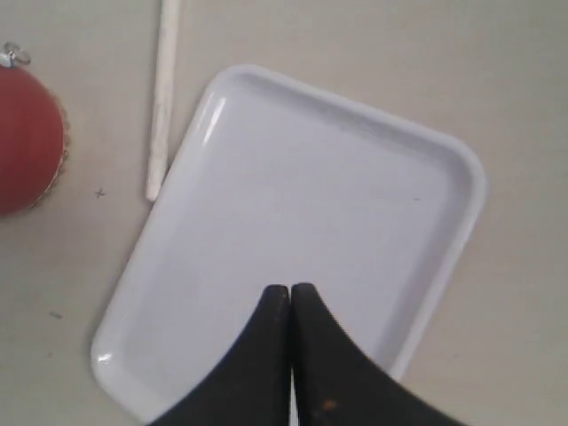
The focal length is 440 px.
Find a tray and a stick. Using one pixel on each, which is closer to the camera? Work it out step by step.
Tray: pixel (296, 184), depth ≈ 28.9 cm
Stick: pixel (156, 177), depth ≈ 32.6 cm
Comparison: 28.9 < 32.6
Answer: tray
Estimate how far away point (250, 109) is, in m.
0.31
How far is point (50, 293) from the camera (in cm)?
35.2
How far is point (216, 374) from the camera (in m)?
0.08
